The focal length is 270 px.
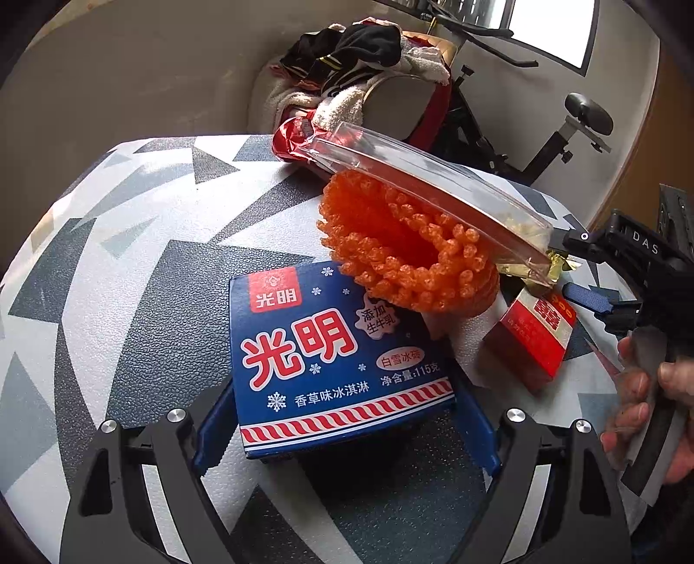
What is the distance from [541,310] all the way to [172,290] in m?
0.255

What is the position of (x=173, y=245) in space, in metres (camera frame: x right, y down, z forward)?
(-0.132, -0.033, 0.174)

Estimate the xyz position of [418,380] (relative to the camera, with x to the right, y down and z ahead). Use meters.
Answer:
(0.028, 0.035, 0.095)

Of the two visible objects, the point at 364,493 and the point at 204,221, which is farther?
the point at 204,221

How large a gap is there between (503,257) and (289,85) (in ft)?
3.055

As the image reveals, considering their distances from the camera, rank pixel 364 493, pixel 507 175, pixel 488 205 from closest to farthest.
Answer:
pixel 488 205
pixel 364 493
pixel 507 175

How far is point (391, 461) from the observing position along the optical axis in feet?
0.349

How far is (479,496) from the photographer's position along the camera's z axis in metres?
0.094

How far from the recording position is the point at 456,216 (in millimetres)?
72

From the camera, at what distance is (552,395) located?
136mm

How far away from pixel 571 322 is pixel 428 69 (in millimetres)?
772

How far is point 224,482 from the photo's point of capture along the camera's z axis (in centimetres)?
8.7

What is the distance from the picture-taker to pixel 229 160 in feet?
0.906

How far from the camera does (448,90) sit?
642 mm

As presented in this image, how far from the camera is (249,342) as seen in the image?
9.7 cm

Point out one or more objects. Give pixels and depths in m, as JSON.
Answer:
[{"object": "worktop", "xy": [130, 269], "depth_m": 0.151}, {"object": "clothes-piled chair", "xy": [391, 87], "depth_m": 0.544}, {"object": "blue ice-cream box", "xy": [334, 356], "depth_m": 0.098}]

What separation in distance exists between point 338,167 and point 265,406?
0.088 m

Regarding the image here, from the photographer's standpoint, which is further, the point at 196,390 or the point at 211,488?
the point at 196,390
